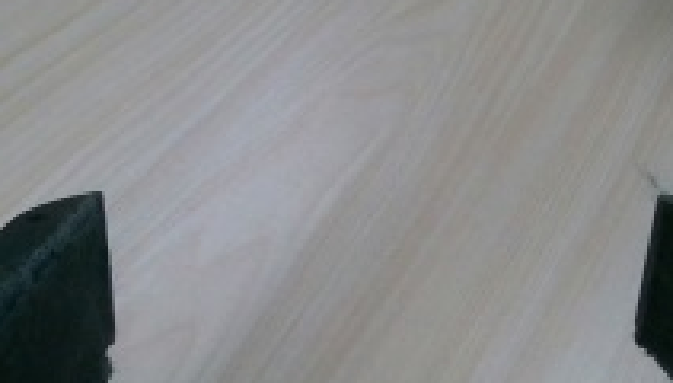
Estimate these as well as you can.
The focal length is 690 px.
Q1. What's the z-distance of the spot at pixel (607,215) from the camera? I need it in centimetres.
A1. Relative to the camera, the spot at pixel (607,215) sits at a depth of 29.4 cm.

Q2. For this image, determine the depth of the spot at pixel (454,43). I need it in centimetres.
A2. The distance from the camera to the spot at pixel (454,43) is 33.1 cm.

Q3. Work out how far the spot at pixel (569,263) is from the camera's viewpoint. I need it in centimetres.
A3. The range from the camera to the spot at pixel (569,263) is 27.9 cm.

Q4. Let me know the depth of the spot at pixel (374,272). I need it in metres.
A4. The distance from the camera to the spot at pixel (374,272) is 0.261 m.

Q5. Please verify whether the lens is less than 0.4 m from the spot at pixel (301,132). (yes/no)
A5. yes

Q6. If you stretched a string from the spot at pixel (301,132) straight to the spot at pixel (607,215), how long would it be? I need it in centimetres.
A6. The straight-line distance between the spot at pixel (301,132) and the spot at pixel (607,215) is 13.3 cm.

